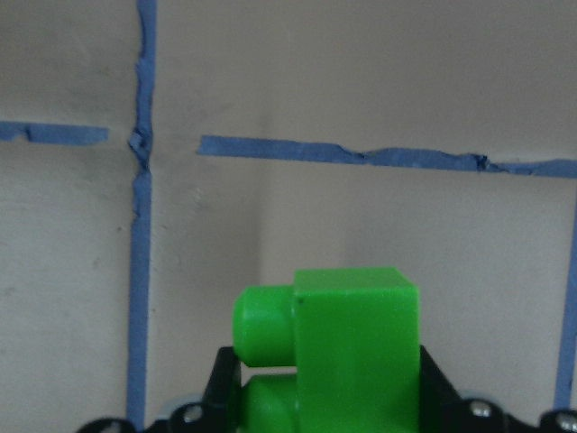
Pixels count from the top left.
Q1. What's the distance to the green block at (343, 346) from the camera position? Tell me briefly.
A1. The camera is 127 millimetres from the green block at (343, 346).

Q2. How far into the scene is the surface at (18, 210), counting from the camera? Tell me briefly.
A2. 215 millimetres or so.

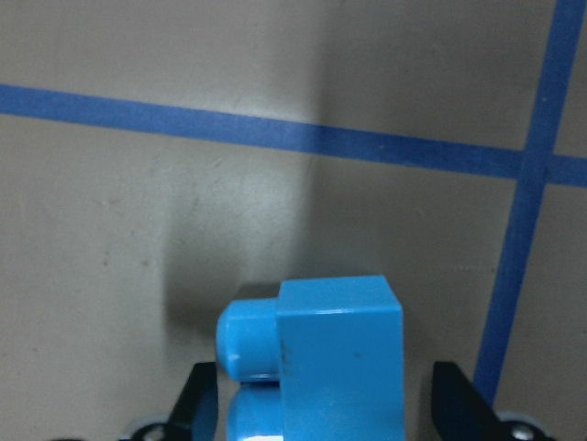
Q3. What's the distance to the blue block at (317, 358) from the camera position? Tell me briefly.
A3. The camera is 128 millimetres from the blue block at (317, 358).

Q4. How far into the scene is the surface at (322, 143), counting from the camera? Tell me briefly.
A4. 145 millimetres or so.

